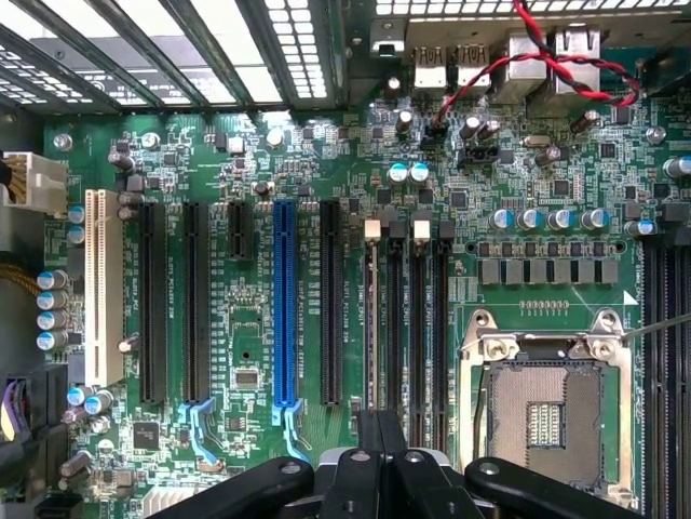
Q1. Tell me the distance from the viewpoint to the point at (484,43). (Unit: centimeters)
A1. 17.3 centimeters.

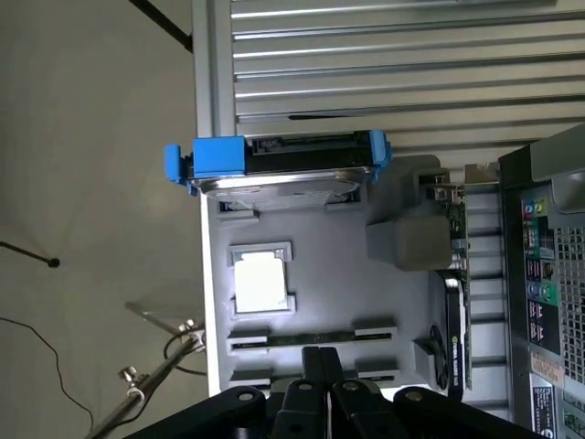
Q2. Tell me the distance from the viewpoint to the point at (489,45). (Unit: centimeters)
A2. 33.9 centimeters.

